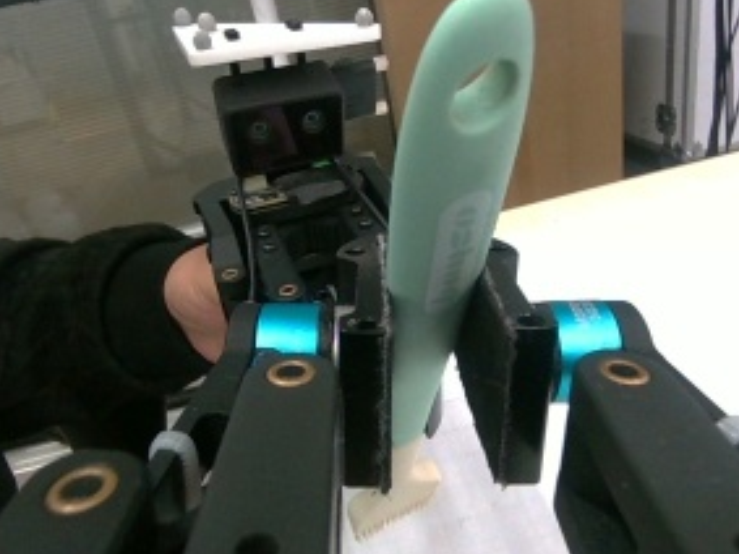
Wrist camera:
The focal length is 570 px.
* **depth reading for the mint-green handle:** 3.1 inches
* **the spot at pixel (155, 100) camera range:** 90.6 inches
* **camera depth of the spot at pixel (246, 275):** 7.2 inches
